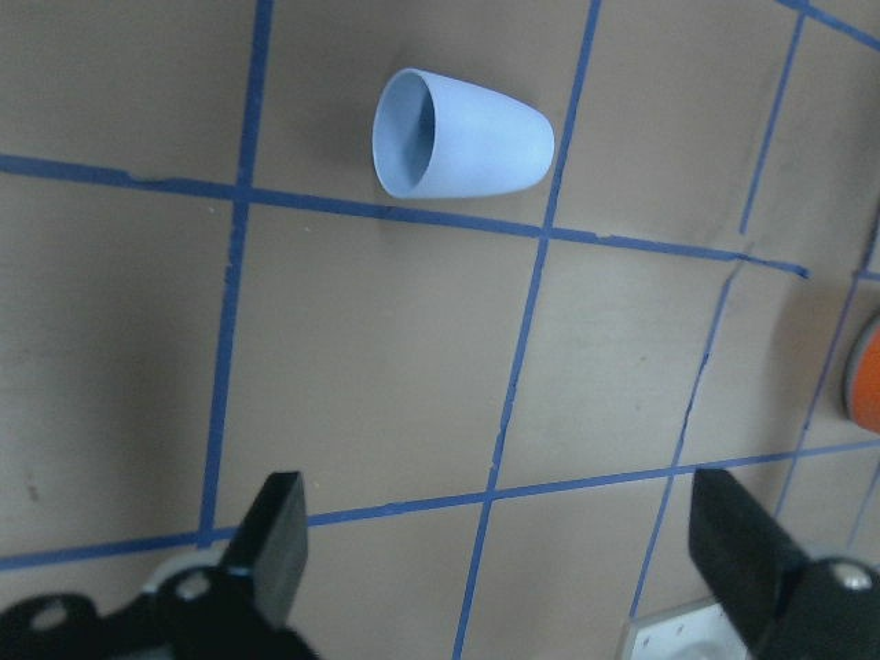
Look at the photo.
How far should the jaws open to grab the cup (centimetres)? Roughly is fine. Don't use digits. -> seven centimetres
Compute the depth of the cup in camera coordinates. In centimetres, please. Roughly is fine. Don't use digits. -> thirty-eight centimetres
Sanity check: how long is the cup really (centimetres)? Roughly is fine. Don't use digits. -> twelve centimetres
